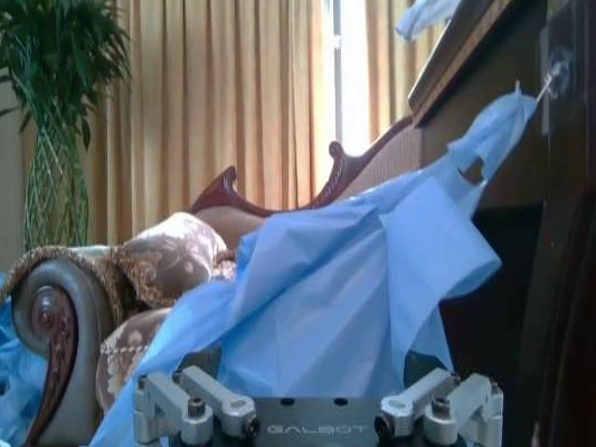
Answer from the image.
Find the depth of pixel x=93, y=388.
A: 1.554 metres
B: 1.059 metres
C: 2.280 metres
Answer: B: 1.059 metres
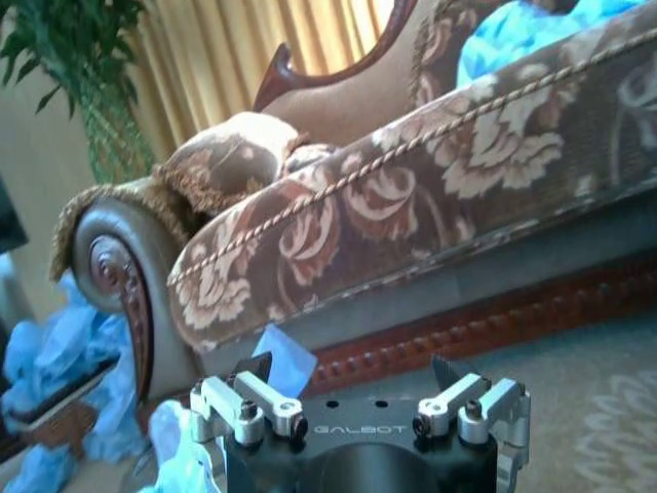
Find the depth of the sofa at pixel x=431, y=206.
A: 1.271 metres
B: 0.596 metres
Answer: B: 0.596 metres
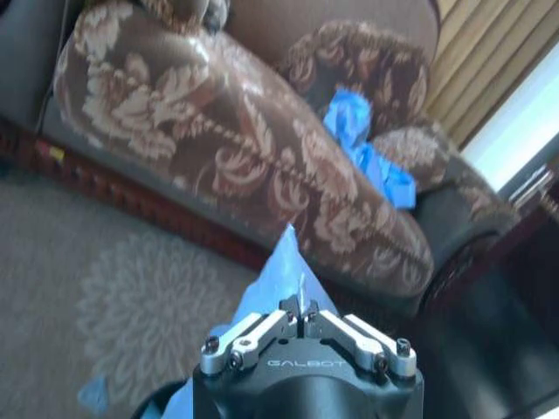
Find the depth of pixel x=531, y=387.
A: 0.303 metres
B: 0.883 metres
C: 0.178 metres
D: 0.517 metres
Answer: D: 0.517 metres
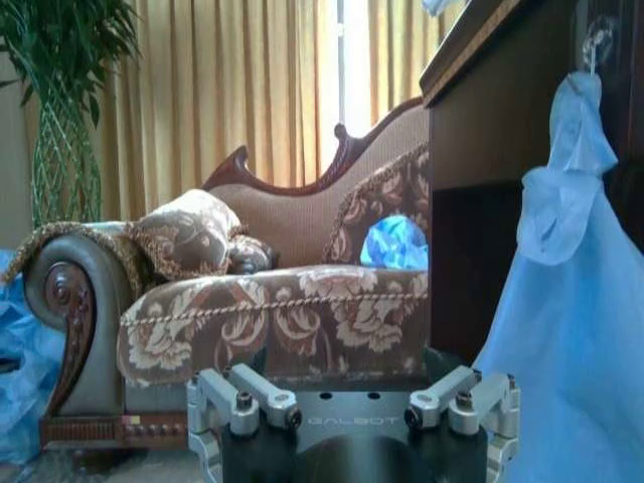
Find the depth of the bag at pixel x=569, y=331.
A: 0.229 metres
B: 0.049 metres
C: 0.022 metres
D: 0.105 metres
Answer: A: 0.229 metres
